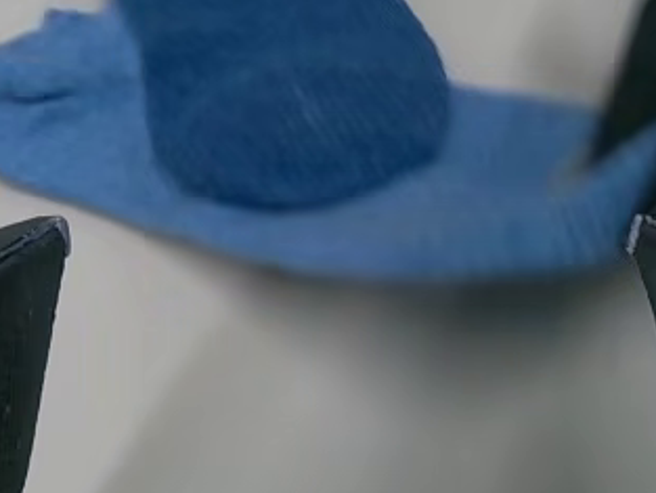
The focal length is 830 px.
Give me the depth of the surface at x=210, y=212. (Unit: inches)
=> Roughly 7.8 in.
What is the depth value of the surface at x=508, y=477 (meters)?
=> Roughly 0.151 m.
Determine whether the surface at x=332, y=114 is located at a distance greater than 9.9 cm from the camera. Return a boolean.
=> True
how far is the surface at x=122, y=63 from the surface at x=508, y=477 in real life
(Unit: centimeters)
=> Roughly 15.6 cm.
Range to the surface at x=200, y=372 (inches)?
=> Roughly 6.9 in.
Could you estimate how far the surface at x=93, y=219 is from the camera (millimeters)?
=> Roughly 211 mm.
